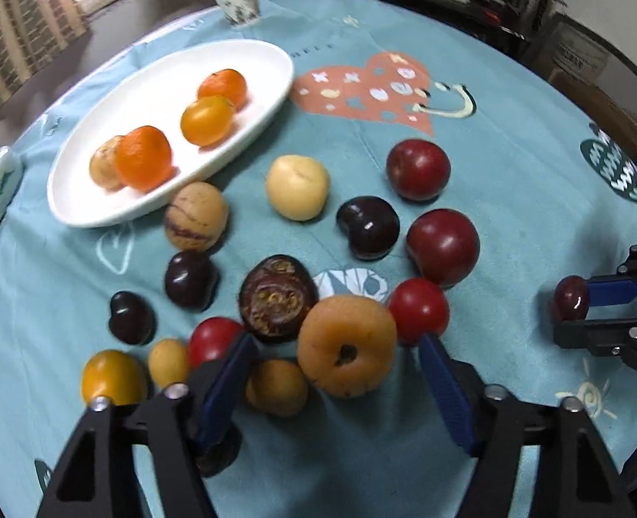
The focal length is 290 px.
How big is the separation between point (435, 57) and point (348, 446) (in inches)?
14.67

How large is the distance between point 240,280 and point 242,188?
6.2 centimetres

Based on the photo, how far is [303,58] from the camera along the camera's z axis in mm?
261

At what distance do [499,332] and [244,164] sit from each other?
193 millimetres

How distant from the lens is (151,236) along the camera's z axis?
0.564ft

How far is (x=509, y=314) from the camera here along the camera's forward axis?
5.31 inches

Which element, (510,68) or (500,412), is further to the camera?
(510,68)

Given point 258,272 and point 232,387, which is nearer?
point 232,387

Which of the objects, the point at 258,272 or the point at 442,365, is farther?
the point at 258,272

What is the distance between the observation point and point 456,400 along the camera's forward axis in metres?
0.070

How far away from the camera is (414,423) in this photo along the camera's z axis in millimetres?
116

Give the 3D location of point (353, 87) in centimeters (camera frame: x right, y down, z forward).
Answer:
(3.0, -15.7, 22.8)

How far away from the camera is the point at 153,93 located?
248mm

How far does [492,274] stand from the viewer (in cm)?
14.7

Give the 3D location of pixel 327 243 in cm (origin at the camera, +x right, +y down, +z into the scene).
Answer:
(0.5, -0.9, 16.3)

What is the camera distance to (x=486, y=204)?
168 mm

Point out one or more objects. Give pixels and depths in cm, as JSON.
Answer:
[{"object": "orange fruit", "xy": [346, 343], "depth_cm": 11.1}]

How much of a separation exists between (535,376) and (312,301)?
131 millimetres
